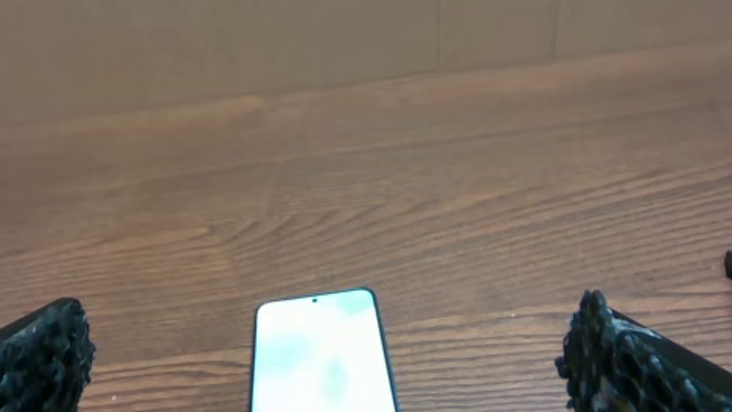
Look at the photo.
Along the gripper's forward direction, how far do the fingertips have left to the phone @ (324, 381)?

11.7 centimeters

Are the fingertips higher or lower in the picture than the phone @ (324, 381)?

higher

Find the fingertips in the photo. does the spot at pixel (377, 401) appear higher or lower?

lower

